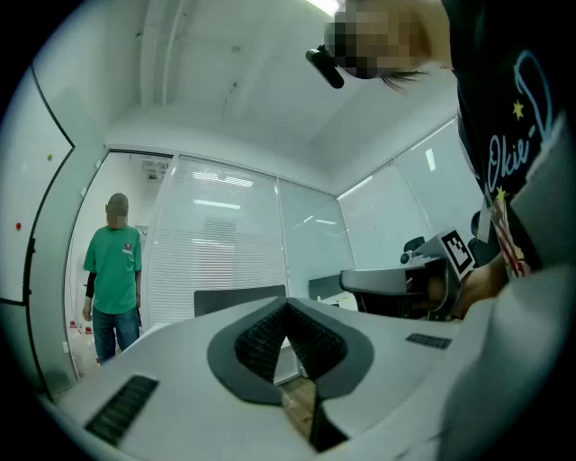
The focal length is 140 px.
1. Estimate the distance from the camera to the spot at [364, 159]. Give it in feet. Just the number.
6.3
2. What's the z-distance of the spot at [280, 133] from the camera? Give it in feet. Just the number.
7.4
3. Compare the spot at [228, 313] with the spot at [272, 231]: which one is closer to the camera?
spot at [228, 313]
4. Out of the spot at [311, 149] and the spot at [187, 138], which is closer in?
spot at [187, 138]
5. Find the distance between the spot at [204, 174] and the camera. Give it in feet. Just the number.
4.1
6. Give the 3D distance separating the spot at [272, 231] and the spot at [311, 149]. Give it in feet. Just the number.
7.2
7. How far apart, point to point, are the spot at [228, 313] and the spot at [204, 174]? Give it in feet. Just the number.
5.2
